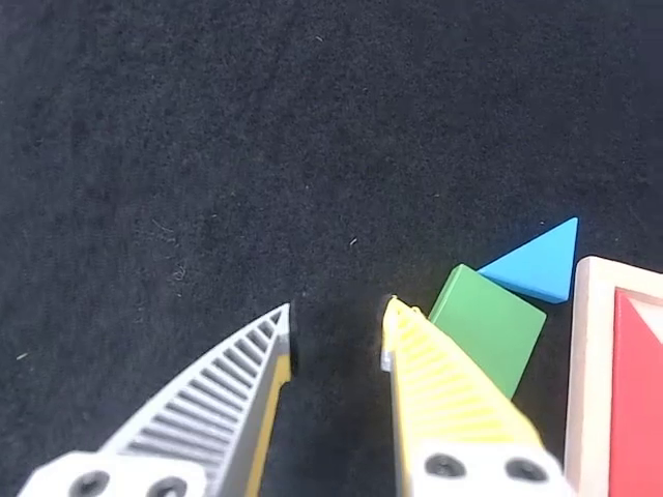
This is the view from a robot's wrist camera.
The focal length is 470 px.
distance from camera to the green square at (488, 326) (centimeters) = 16.0
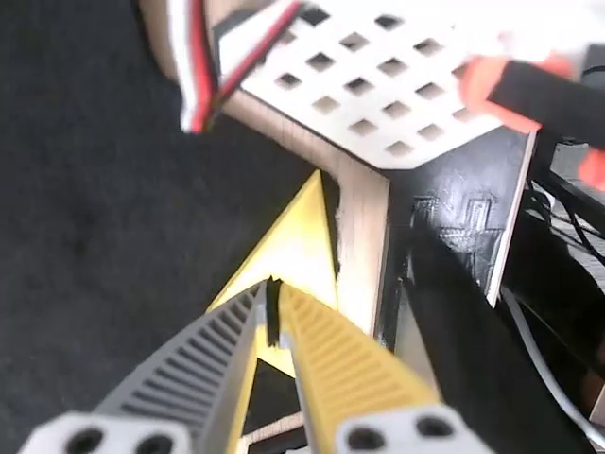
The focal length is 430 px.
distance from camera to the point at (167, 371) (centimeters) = 9.1
